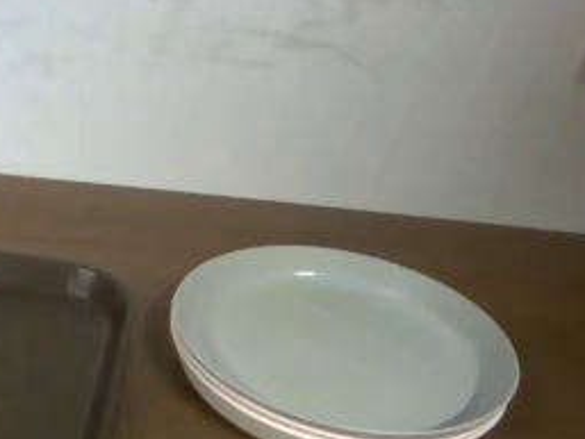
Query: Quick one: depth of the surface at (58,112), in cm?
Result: 57.9 cm.
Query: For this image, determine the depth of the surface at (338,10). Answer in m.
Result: 0.584 m.
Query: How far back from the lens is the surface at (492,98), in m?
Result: 0.635 m.
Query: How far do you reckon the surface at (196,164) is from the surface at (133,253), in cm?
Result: 12.9 cm.
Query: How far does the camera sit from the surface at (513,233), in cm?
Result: 67.6 cm.
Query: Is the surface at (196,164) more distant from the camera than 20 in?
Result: Yes.
